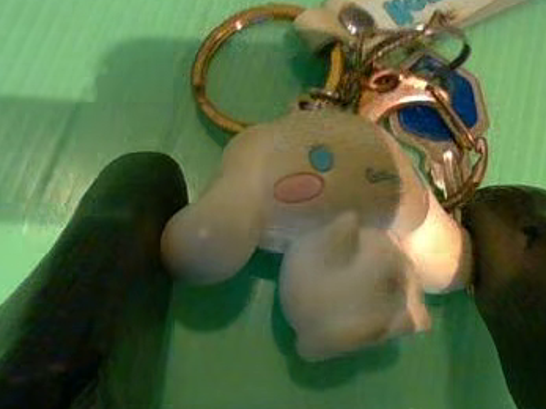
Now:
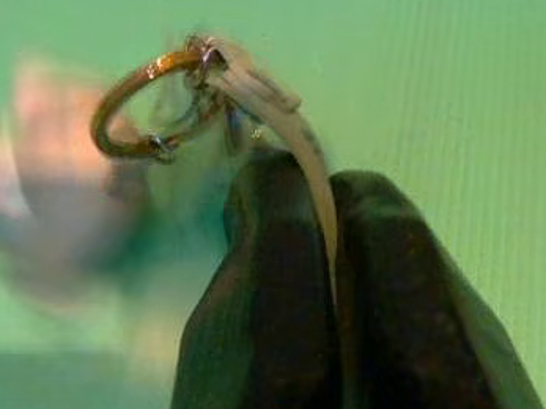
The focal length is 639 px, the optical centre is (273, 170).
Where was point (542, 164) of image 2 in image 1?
out of view
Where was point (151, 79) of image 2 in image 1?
moved
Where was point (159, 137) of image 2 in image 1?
moved
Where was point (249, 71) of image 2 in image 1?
moved
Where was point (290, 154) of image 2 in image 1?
on the gripper
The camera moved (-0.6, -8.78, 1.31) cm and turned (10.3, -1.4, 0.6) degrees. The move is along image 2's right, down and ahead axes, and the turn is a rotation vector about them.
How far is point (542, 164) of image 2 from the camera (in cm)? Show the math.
In image 1: out of view, so can't triangulate
Estimated depth ≈ 15.8 cm
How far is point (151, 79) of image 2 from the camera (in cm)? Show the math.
In image 1: it moved, so can't triangulate
Estimated depth ≈ 10.6 cm
